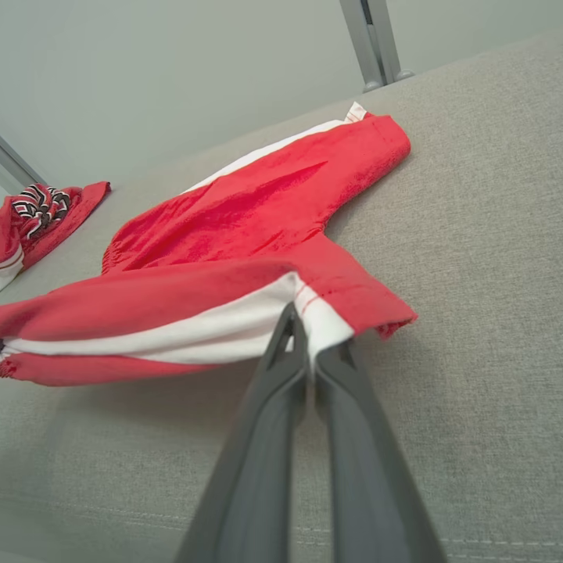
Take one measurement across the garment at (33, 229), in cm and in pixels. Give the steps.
Actual size ≈ 9.2 cm
Endpoints: (9, 196), (49, 250)
Size in the image = √((49 − 9)² + (250 − 196)²) = 67 px
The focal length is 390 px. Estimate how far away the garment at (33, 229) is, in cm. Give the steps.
Depth = focal length × actual size ÷ size in the image = 390 × 9.2 ÷ 67 = 53.6 cm
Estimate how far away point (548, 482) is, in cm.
17.4
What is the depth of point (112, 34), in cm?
81.4
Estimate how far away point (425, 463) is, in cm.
19.9
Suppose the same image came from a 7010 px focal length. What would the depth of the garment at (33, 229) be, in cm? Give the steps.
Depth = focal length × actual size ÷ size in the image = 7010 × 9.2 ÷ 67 = 962.6 cm
